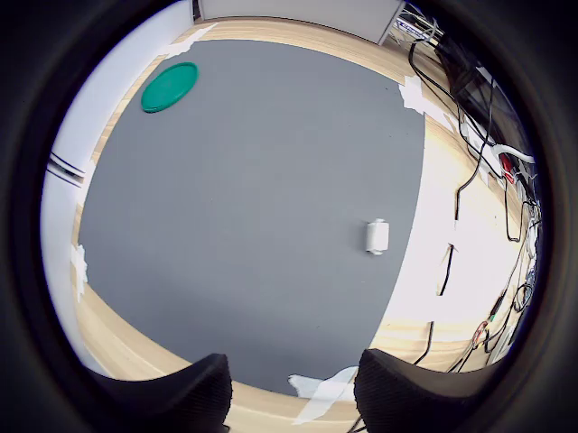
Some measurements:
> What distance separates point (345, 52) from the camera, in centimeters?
The range from the camera to point (345, 52) is 25.2 centimetres.
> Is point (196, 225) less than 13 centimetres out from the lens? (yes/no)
No.
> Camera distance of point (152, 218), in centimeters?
From the lens, point (152, 218) is about 21.4 centimetres away.
